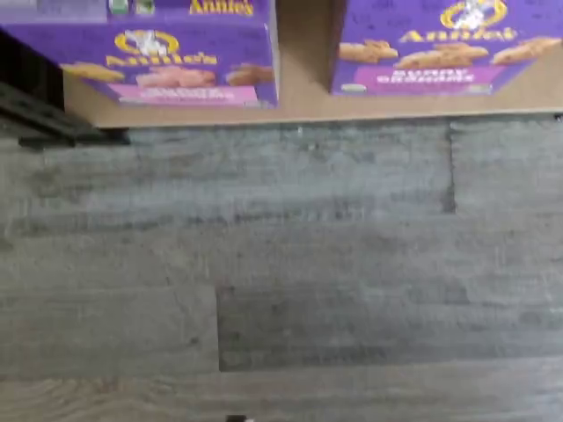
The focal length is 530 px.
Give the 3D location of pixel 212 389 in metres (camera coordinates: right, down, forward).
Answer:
(-0.076, 0.167, 0.525)

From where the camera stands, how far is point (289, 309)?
52.5 cm

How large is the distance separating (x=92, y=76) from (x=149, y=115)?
0.351 feet

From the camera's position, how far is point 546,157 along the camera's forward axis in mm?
523

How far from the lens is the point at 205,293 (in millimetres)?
529

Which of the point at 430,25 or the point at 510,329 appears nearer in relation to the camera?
the point at 430,25

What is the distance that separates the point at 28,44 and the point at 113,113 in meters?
0.171

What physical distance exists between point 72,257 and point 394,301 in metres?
0.324

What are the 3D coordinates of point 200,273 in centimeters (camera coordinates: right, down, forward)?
(-8.9, 5.3, 53.0)

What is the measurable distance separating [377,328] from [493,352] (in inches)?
4.46

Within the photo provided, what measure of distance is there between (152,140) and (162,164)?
27 mm

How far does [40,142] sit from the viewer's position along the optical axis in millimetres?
526

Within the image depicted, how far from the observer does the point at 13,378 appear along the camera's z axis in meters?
0.533

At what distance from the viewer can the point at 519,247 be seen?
20.47 inches

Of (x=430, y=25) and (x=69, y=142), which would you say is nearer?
(x=430, y=25)

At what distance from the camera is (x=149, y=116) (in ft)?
1.525

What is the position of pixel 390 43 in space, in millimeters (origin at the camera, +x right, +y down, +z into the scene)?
(62, -109, 329)

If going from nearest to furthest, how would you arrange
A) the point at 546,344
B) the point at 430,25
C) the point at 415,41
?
the point at 430,25 → the point at 415,41 → the point at 546,344

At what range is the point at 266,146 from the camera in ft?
1.747

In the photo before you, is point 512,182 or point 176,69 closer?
point 176,69

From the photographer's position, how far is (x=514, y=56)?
35.7 centimetres

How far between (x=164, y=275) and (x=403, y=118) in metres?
0.285

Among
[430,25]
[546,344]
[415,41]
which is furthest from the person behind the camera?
[546,344]
